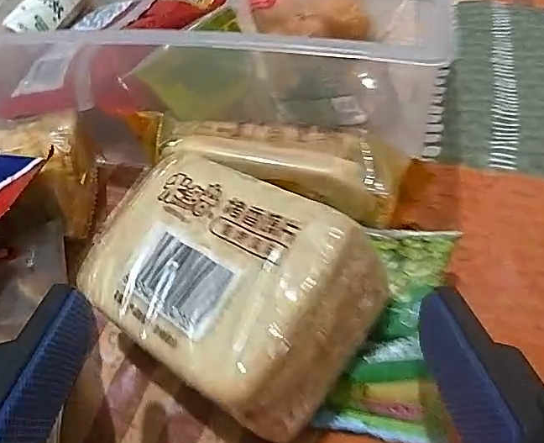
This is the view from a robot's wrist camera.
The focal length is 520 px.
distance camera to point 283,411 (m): 0.117
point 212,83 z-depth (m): 0.165
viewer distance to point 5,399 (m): 0.070
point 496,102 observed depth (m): 0.215
